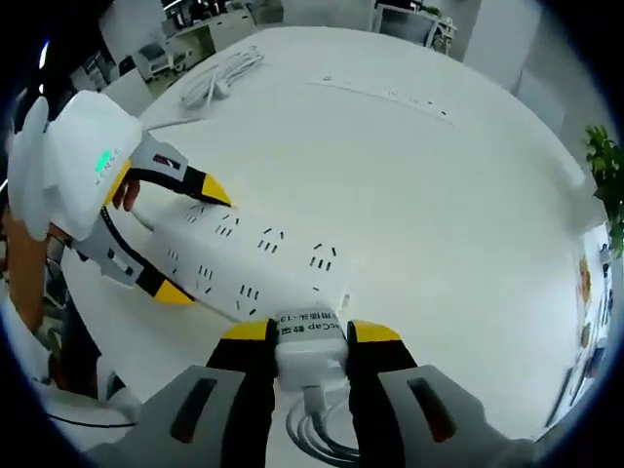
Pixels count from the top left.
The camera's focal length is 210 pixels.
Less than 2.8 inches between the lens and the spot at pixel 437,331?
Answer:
No.
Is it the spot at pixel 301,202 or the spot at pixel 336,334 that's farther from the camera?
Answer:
Seen from the camera, of the spot at pixel 301,202 and the spot at pixel 336,334 the further one is the spot at pixel 301,202.
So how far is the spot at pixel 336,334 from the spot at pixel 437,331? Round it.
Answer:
The straight-line distance between the spot at pixel 336,334 and the spot at pixel 437,331 is 5 inches.
